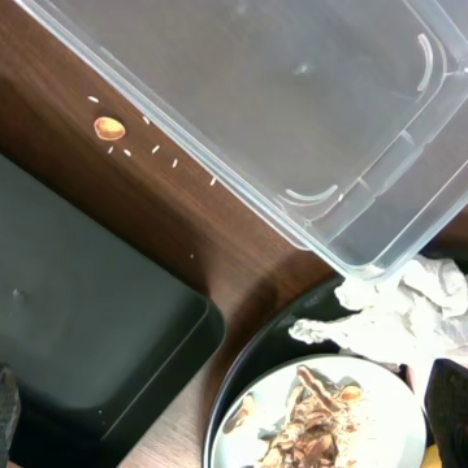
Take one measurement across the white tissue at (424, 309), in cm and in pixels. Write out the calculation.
Actual size ~ 8.2 cm
Endpoints: (424, 258), (424, 364)
Apparent size = 364 - 258 = 106 px
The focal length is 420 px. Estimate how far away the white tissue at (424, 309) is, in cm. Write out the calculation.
Distance = focal length * actual size / apparent size = 420 * 8.2 / 106 = 32.5 cm
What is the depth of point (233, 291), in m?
0.337
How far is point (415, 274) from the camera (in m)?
0.309
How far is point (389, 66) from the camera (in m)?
0.305
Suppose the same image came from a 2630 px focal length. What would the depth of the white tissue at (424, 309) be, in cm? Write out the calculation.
Distance = focal length * actual size / apparent size = 2630 * 8.2 / 106 = 203.5 cm
